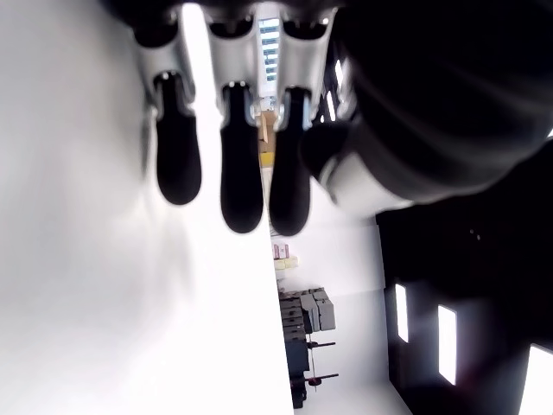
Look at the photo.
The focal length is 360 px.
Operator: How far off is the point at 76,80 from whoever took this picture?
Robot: 6.5 cm
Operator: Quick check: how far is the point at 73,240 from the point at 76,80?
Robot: 3.4 cm
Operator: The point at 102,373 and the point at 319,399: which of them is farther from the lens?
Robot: The point at 319,399
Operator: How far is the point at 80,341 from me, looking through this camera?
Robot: 6.0 cm
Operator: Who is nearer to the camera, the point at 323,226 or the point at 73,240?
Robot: The point at 73,240
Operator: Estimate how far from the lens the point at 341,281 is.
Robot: 359.3 cm
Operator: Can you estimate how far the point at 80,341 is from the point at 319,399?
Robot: 402.2 cm
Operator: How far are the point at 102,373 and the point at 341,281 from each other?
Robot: 366.7 cm
